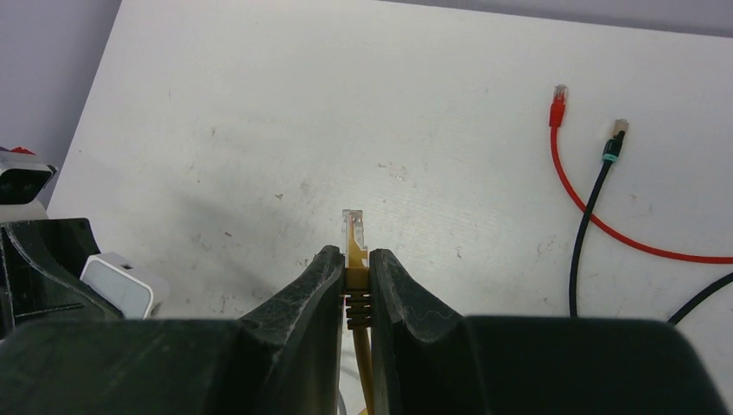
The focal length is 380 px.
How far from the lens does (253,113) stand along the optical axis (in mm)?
525

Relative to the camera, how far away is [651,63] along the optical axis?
364 millimetres

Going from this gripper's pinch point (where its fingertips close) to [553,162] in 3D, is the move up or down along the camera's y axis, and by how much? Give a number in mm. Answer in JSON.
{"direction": "up", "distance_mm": 63}

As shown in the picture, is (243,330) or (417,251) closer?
(243,330)

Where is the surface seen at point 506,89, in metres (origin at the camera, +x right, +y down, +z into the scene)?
(0.156, -0.129, 0.410)

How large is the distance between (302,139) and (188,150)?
0.19 meters

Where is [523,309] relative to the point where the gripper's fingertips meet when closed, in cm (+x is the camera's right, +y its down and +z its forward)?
(16.2, 8.4, 22.3)

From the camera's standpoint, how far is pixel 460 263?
0.40 metres

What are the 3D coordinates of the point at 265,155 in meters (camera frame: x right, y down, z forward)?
(-0.132, -0.070, 0.507)

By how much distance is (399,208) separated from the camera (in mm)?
432

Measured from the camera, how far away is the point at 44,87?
0.62m

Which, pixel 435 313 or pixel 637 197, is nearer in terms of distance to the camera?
pixel 435 313

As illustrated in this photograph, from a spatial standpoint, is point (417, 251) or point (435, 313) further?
point (417, 251)

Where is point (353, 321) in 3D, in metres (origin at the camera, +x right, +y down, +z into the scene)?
(-0.003, 0.038, 0.124)

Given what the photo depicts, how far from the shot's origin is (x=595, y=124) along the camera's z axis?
37.3cm

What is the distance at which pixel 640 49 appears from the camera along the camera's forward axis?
1.212ft

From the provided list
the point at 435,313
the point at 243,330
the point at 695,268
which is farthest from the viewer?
the point at 695,268

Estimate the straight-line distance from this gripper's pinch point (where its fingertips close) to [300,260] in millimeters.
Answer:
329

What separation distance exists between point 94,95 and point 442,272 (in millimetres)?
668

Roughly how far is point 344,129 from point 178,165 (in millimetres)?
271

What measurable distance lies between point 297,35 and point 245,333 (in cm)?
54.9

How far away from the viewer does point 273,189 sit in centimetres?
49.5

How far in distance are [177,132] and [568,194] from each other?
53.7cm

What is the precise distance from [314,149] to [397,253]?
17.2 centimetres

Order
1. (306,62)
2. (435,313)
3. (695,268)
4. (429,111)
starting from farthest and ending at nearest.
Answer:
(306,62), (429,111), (695,268), (435,313)

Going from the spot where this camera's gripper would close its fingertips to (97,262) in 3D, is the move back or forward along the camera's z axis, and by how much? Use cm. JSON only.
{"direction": "forward", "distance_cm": 16.4}

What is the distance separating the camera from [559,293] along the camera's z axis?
363 mm
